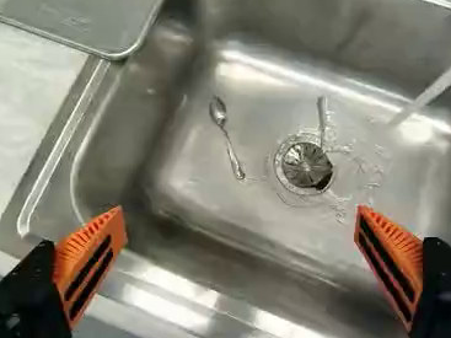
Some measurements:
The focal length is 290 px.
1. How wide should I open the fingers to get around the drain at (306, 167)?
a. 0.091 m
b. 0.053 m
a
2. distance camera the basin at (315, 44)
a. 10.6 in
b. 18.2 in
b
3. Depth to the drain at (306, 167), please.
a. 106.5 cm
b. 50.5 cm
b
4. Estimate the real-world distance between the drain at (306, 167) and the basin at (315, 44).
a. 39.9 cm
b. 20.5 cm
b
